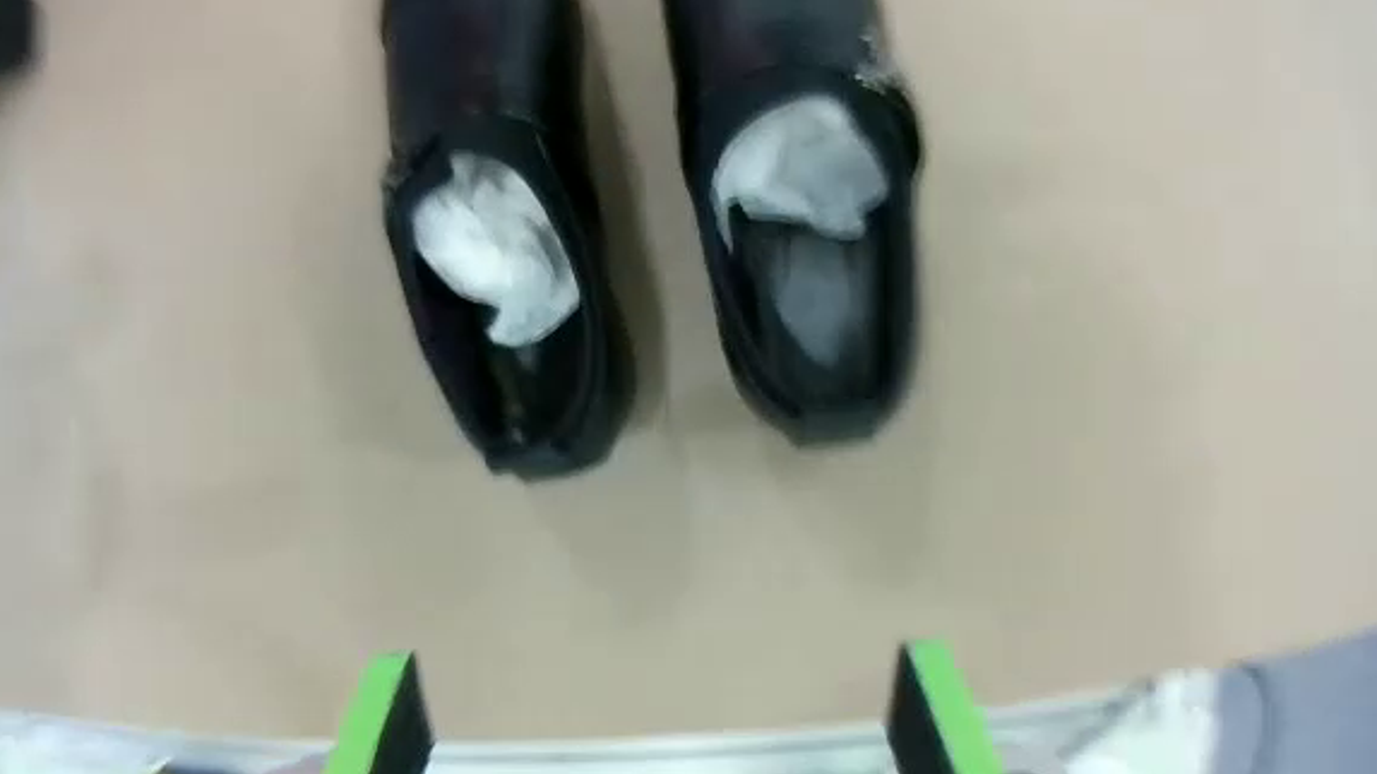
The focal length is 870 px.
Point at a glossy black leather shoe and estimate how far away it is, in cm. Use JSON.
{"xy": [484, 20], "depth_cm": 29.6}
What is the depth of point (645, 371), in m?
0.37
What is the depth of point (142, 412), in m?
0.41
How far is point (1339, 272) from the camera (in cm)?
32.0
